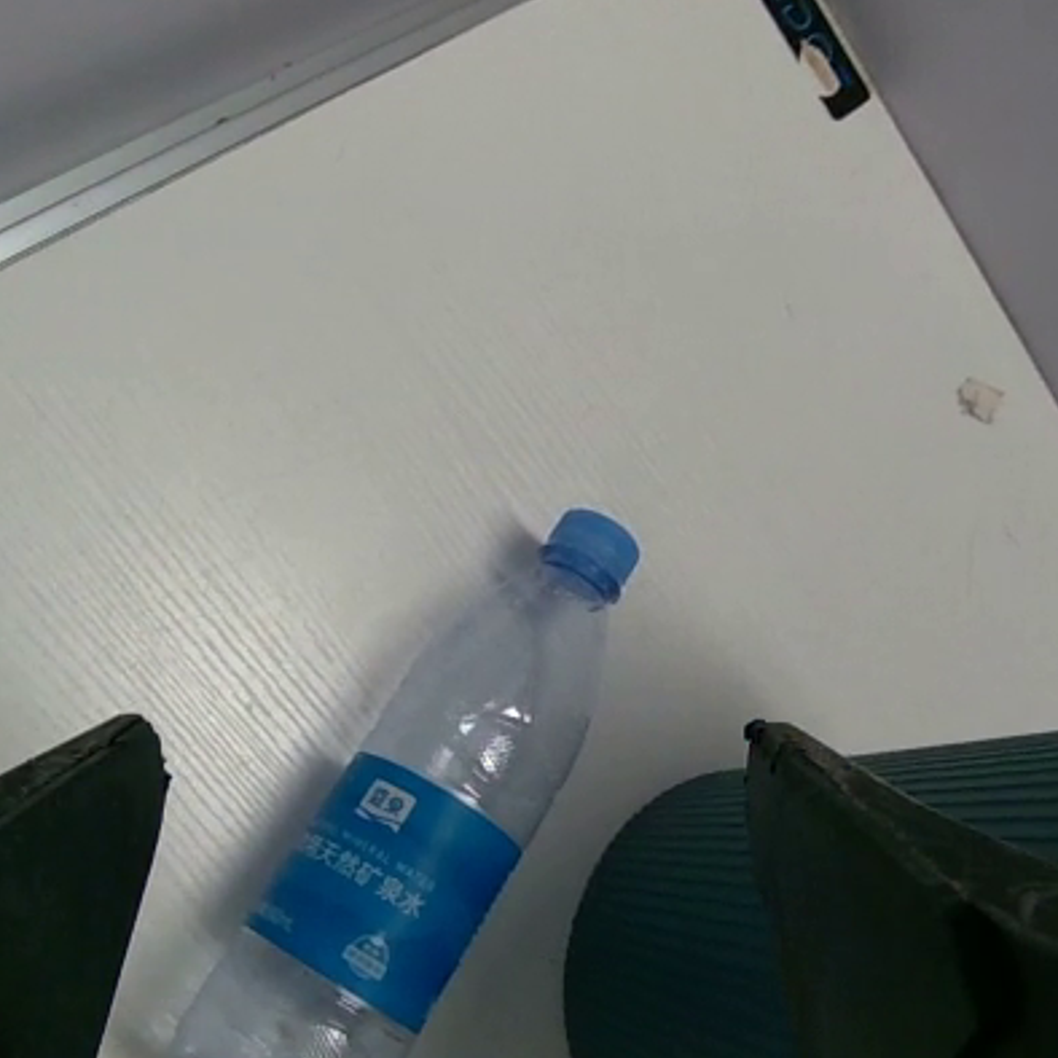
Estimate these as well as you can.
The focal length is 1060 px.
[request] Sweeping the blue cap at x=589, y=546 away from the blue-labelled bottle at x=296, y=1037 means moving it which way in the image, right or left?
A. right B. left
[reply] A. right
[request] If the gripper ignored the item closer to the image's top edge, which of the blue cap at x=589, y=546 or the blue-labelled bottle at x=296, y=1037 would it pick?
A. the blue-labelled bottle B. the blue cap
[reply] A. the blue-labelled bottle
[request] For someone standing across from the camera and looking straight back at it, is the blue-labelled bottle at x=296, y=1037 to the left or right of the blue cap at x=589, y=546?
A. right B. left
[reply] A. right
